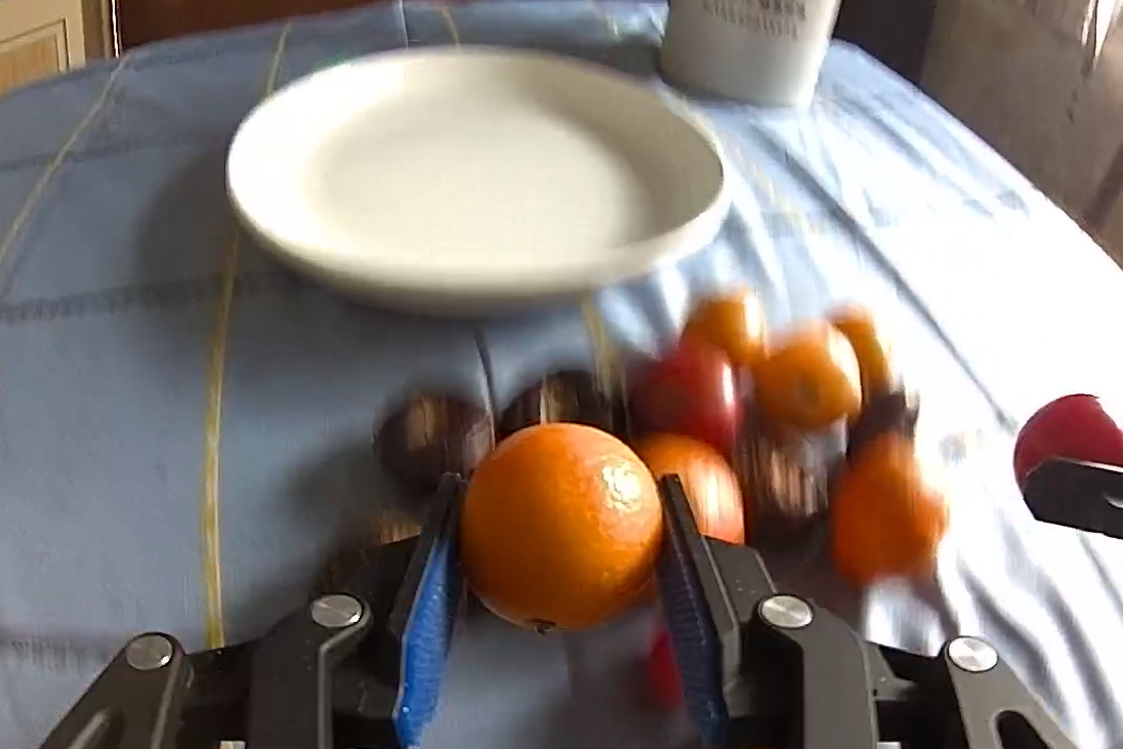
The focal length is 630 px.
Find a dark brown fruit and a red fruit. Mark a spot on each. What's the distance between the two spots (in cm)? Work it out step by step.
Dark brown fruit: pixel (565, 397), depth ~ 21.1 cm
Red fruit: pixel (683, 391), depth ~ 20.1 cm
Difference in the image plane ~ 3.8 cm
Depth difference = 21.1 - 20.1 = 1.0 cm
Straight-line distance = sqrt(difference in the image plane**2 + depth difference**2) = sqrt(3.8**2 + 1.0**2) = 3.9 cm
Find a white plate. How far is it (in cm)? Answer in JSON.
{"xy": [427, 179], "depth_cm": 32.4}
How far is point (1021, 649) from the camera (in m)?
0.169
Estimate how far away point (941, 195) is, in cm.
41.3
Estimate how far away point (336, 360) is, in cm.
23.6
